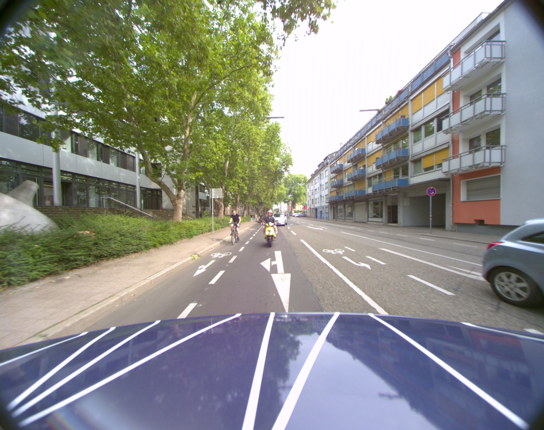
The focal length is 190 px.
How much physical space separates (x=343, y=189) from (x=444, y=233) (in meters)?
21.2

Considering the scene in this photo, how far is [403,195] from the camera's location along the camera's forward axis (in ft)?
61.1

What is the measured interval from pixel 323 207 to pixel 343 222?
20.3 m

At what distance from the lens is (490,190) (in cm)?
1112

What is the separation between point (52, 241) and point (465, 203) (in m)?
19.2

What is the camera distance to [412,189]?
673 inches

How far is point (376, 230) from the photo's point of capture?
16361 millimetres

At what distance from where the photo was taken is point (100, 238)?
548cm

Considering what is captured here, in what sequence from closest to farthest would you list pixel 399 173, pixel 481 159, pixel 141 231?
pixel 141 231 → pixel 481 159 → pixel 399 173

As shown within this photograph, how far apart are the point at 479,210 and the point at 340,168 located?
23.5 metres

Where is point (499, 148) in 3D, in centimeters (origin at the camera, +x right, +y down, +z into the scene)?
(1261, -379, 1064)

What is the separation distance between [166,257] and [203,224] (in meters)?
8.31

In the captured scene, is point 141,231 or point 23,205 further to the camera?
point 141,231

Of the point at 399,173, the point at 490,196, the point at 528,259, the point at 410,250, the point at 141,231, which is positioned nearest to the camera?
the point at 528,259

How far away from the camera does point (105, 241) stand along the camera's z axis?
5501 mm

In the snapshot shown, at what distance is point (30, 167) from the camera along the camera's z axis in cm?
1663

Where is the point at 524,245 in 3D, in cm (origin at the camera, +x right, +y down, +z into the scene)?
(381, 43, 289)

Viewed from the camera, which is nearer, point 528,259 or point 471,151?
point 528,259

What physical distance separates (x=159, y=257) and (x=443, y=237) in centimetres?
1515

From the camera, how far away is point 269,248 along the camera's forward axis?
8.69 m

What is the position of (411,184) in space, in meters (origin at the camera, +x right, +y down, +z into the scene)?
(11.55, -2.67, 15.90)

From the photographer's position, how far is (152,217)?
19054 millimetres

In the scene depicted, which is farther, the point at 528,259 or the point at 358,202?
the point at 358,202
